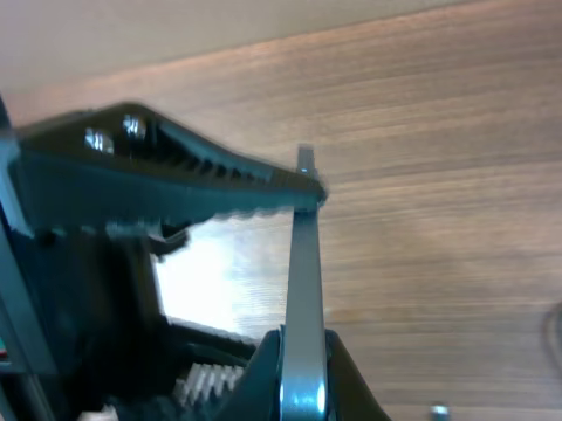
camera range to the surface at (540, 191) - 37.5 cm
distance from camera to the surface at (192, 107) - 53.9 cm
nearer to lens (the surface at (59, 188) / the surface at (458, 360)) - the surface at (59, 188)
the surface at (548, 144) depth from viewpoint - 38.8 cm
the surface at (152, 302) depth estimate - 17.0 cm
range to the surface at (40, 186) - 9.1 cm
